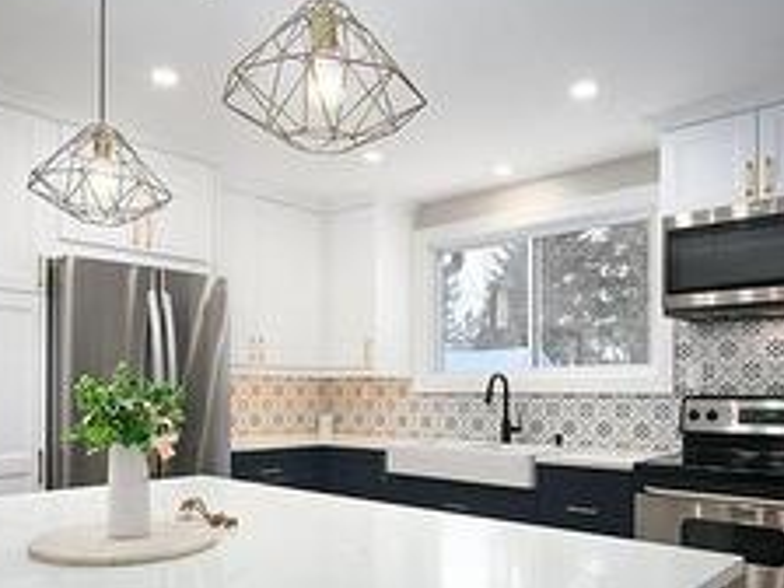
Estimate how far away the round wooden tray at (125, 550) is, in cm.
142.3
